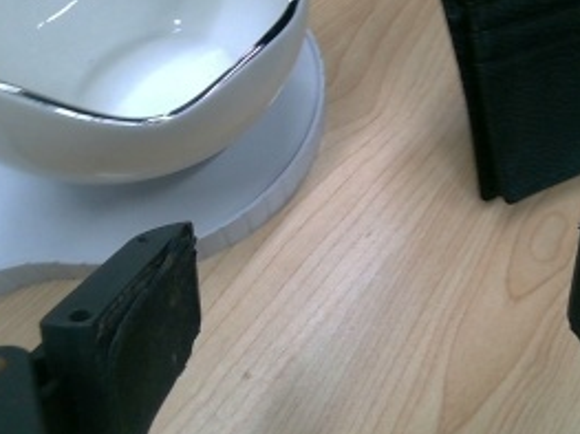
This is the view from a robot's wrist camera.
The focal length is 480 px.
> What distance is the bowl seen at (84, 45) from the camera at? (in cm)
Approximately 21.5 centimetres.
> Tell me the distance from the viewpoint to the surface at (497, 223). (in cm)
Roughly 18.7 centimetres from the viewpoint.
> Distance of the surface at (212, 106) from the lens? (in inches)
Approximately 5.5 inches.
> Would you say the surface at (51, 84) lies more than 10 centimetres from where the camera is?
yes
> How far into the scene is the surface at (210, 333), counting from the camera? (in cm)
It's 17.5 centimetres away.
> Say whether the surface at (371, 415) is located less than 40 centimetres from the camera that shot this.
yes
